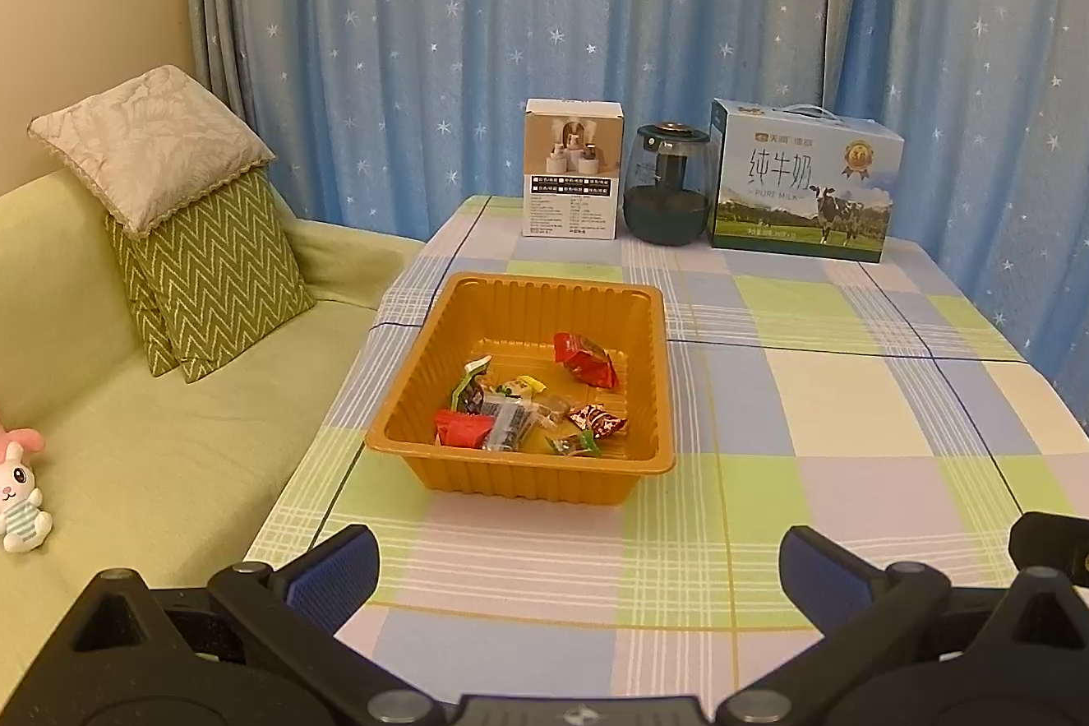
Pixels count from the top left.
Estimate the distance from the camera to the white box at (x=574, y=170). Use inches.
About 32 in.

would the orange plastic tray be more than 12 in across
Answer yes or no.
No.

Quick one: the red packet or the milk carton box at (x=806, y=178), which is farther out from the camera?
The milk carton box.

Range to the green sofa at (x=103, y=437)? Use inches.
About 36 in.

Next, the distance between the red packet at (x=588, y=359) and the orange plastic tray at (x=514, y=306). Use inches.
About 4 in.

